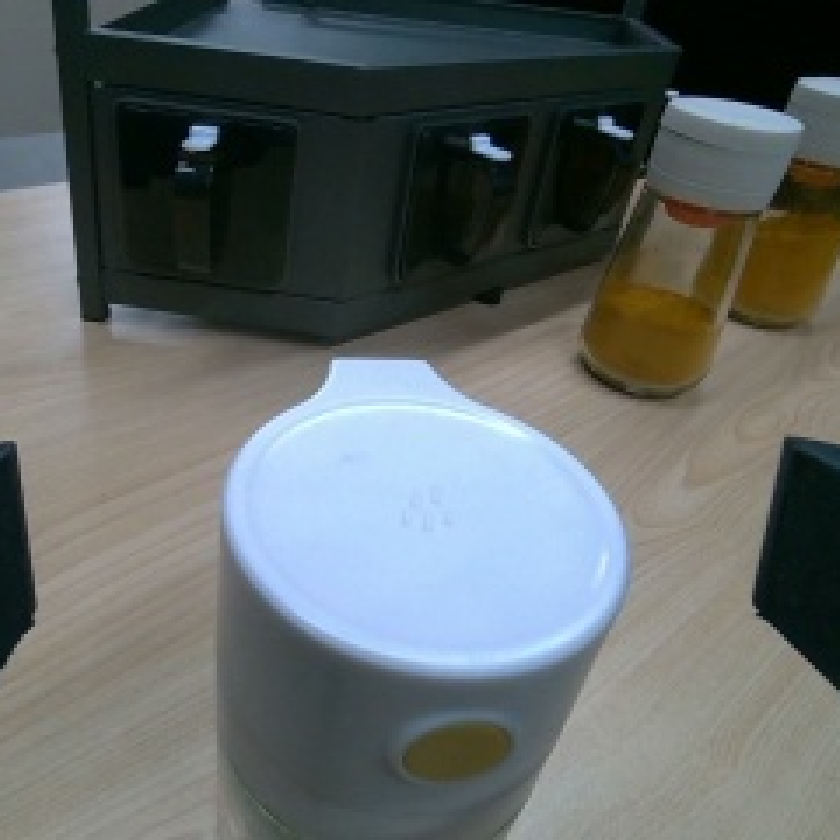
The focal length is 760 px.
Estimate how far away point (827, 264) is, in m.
0.46
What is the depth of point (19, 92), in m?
1.58
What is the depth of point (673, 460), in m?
0.36
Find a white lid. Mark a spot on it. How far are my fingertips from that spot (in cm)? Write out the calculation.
Where the fingertips would meet: at (376, 471), depth: about 11.4 cm
White lid: at (726, 141), depth: about 33.3 cm
Ahead = object depth - fingertip depth = 33.3 - 11.4 = 21.9 cm
Right of the fingertips: about 17.3 cm
Down from the fingertips: about -13.1 cm
Distance = sqrt(ahead^2 + right^2 + down^2) = sqrt(21.9^2 + 17.3^2 + (-13.1)^2) = 30.8 cm
